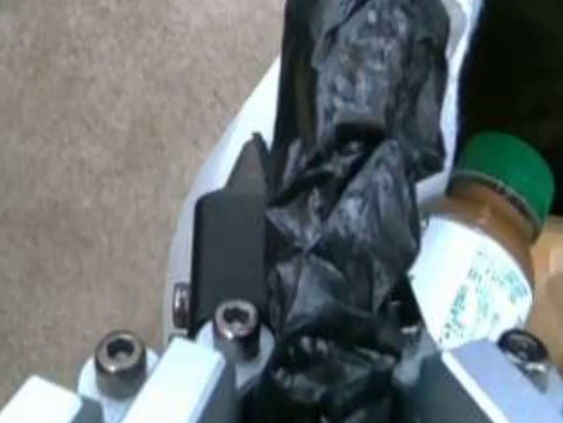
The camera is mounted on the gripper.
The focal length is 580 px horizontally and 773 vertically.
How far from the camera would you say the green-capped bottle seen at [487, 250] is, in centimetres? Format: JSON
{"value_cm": 23.0}
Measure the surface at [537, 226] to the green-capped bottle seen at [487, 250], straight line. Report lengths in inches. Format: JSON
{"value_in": 1.5}
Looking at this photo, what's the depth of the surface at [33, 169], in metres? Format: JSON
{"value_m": 0.482}
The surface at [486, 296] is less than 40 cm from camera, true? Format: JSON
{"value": true}
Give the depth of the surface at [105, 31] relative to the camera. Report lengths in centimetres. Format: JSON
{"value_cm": 56.5}
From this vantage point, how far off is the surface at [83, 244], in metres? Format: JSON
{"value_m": 0.475}
